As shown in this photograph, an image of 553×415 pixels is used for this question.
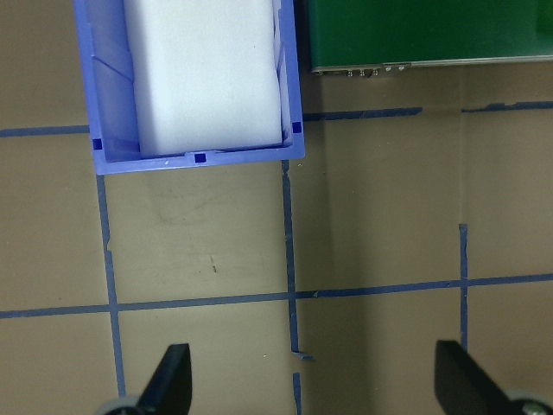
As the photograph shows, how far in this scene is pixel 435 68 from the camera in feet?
1.680

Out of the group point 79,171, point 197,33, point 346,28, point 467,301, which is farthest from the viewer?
point 467,301

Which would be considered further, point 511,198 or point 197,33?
point 511,198

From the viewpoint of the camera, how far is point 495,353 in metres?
0.560

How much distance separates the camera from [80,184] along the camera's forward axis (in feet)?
1.683

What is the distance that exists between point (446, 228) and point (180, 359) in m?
0.483

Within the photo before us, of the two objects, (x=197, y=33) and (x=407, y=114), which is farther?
(x=407, y=114)

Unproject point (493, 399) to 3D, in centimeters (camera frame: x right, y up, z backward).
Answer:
(5.7, -5.1, -10.6)

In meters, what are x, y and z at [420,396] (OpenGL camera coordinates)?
(0.198, -0.266, -0.563)

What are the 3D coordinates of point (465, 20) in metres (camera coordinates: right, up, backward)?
(0.206, 0.209, -0.444)

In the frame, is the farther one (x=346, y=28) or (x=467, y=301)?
(x=467, y=301)

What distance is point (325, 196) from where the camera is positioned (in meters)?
0.526

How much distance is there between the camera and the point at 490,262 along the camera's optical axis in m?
0.545

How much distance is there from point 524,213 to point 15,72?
0.684m

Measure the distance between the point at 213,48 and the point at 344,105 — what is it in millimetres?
175

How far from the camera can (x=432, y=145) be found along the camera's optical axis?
20.62 inches

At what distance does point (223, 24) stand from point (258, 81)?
7.6 centimetres

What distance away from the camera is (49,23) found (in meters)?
0.489

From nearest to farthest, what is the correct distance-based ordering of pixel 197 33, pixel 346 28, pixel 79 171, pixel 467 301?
pixel 346 28 → pixel 197 33 → pixel 79 171 → pixel 467 301

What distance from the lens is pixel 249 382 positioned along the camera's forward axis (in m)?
0.552

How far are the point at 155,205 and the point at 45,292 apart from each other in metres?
0.188

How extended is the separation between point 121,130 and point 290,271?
272 mm

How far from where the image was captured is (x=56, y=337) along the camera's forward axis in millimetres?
535
